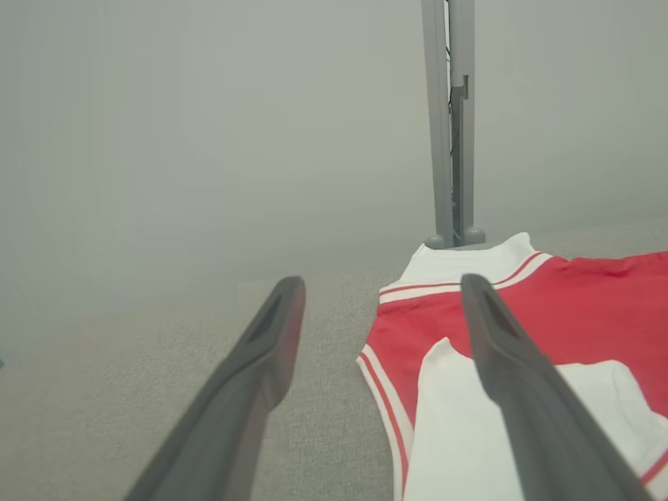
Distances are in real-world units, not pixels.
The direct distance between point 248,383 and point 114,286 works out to 81.9 cm.
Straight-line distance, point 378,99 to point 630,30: 39.0 cm.
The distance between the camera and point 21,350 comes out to 89.3 cm.
